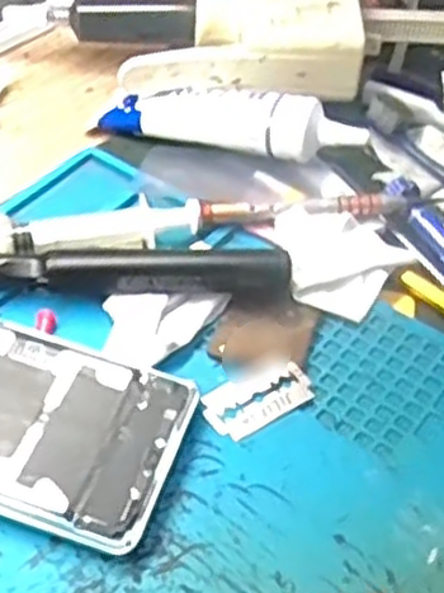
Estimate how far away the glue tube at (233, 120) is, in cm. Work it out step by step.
Endpoints: (106, 110), (369, 136)
True size ≈ 12.7 cm
Apparent size = sqrt((369 - 106)^2 + (136 - 110)^2) = 264 px
Focal length ≈ 880 px
Depth = focal length * true size / apparent size = 880 * 12.7 / 264 = 42.3 cm
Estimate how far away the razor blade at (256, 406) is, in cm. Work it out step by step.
Endpoints: (210, 424), (303, 371)
True size ≈ 4.1 cm
Apparent size = sqrt((303 - 210)^2 + (424 - 371)^2) = 107 px
Depth = focal length * true size / apparent size = 880 * 4.1 / 107 = 33.7 cm
